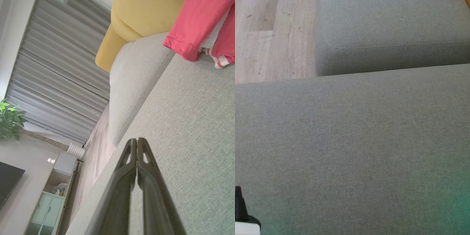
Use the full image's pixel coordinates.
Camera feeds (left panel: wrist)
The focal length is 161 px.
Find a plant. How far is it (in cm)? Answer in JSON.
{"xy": [3, 120], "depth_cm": 279.9}
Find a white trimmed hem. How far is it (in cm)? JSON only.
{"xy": [210, 41], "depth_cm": 19.9}
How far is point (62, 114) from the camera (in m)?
3.79
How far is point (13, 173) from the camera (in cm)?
245.2
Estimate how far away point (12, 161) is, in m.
2.70
